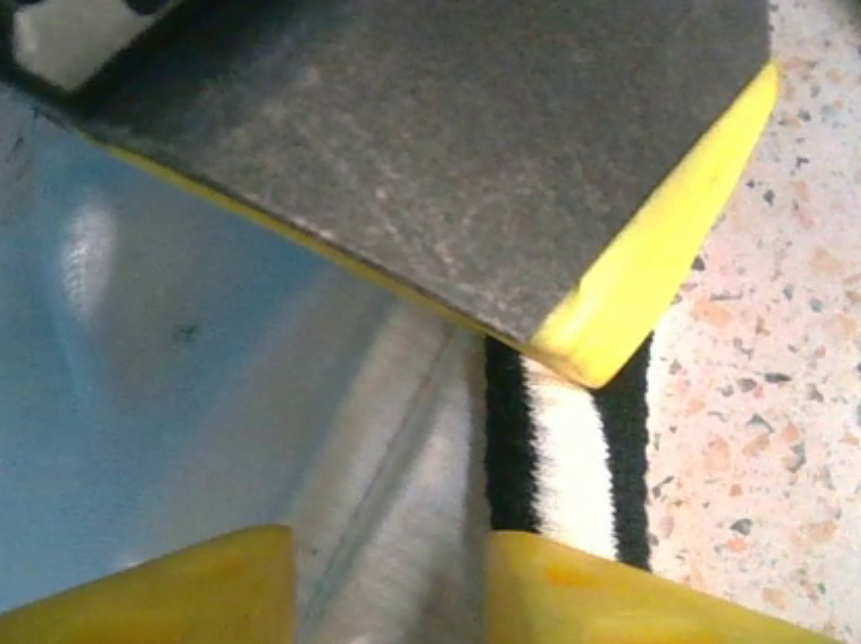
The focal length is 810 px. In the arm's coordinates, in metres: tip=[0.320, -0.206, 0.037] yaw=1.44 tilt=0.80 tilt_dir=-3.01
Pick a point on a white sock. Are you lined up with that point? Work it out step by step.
White sock: pixel (570, 463)
Spot straight below the gripper: (430, 566)
Offset right in the picture ≈ 0.020 m
Offset up in the picture ≈ 0.014 m
Picture right, in the arm's axes = (cos(yaw), sin(yaw)) = (cos(1.44), sin(1.44)) = (0.130, 0.991)
Picture up, in the arm's axes = (-sin(yaw), cos(yaw)) = (-0.991, 0.130)
Move = offset right · picture right + offset up · picture up = 0.020 · (0.130, 0.991) + 0.014 · (-0.991, 0.130) = (-0.011, 0.022) m
Goal = tip + move = (0.320, -0.206) + (-0.011, 0.022) = (0.309, -0.184) m
Length of the move = √((-0.011)² + 0.022²) = 0.025 m
Lined up (within 0.02 m)? 0.025 ≥ 0.02, so no
